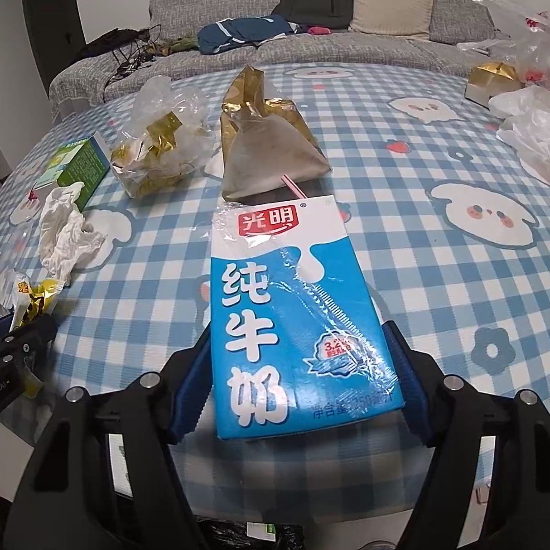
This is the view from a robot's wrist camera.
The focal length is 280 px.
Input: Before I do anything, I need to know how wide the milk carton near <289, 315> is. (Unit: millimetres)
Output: Looks like 62 millimetres.
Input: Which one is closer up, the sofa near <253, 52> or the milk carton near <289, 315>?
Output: Closer: the milk carton
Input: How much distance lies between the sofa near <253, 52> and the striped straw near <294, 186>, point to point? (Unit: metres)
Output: About 0.943 metres, straight-line.
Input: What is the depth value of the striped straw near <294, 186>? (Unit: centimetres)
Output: Close to 18.0 centimetres.
